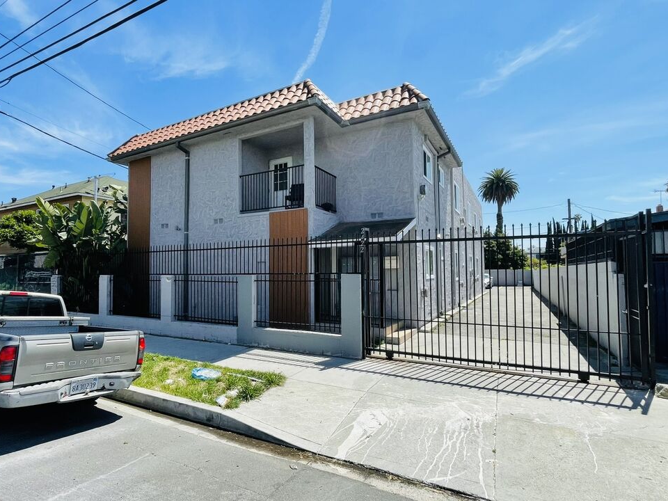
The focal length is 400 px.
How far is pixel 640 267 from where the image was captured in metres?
6.16

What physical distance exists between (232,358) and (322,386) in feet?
8.15

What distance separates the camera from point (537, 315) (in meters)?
15.3

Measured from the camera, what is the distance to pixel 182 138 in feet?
40.6

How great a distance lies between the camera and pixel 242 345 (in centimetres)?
911

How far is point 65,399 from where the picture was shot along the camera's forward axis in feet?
14.3

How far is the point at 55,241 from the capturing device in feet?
41.0

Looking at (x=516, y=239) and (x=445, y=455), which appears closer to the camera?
(x=445, y=455)

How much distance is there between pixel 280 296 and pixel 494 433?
670 centimetres

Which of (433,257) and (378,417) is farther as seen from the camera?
(433,257)

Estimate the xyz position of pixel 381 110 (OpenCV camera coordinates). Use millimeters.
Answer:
(1303, -3888, 11199)

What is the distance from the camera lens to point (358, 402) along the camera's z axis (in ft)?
18.3

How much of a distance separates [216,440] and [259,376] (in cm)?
182

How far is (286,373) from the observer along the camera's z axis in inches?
273

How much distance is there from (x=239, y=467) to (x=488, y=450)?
2586mm

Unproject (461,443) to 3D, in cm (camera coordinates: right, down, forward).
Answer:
(139, 211, 445)

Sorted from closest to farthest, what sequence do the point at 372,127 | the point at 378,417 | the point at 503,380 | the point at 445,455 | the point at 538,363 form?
the point at 445,455 → the point at 378,417 → the point at 503,380 → the point at 538,363 → the point at 372,127

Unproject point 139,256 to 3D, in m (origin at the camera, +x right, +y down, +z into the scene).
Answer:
(-6.90, 0.20, 13.79)

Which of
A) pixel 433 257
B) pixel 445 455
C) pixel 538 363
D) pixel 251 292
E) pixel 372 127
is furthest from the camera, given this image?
pixel 433 257

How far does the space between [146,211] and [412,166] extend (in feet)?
31.2

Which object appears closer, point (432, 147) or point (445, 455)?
point (445, 455)

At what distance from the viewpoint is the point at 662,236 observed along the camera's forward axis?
7943 mm

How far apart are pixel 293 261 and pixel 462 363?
16.4ft
